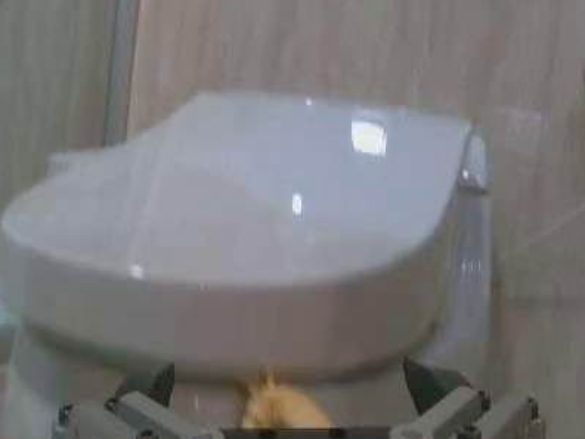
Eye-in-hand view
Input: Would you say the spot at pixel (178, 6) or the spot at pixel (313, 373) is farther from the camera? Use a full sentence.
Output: Comparing how far the spot at pixel (178, 6) and the spot at pixel (313, 373) are from the camera, the farther is the spot at pixel (178, 6).
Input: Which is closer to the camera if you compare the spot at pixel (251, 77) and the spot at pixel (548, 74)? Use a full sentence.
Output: Between the spot at pixel (251, 77) and the spot at pixel (548, 74), the lens is nearest to the spot at pixel (548, 74).
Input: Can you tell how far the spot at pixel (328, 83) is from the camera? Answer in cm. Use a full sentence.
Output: In this image, the depth of the spot at pixel (328, 83) is roughly 89.7 centimeters.
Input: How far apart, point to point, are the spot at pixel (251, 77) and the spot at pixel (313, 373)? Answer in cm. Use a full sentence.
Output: The distance of the spot at pixel (251, 77) from the spot at pixel (313, 373) is about 72.8 centimeters.
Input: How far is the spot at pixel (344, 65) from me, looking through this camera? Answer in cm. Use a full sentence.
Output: By my estimate, the spot at pixel (344, 65) is 87.7 centimeters from the camera.
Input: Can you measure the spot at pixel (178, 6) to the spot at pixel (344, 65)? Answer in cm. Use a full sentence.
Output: The actual distance between the spot at pixel (178, 6) and the spot at pixel (344, 65) is close to 38.1 centimeters.
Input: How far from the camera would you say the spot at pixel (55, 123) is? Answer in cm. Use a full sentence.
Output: The spot at pixel (55, 123) lies at roughly 99.4 centimeters from the camera.
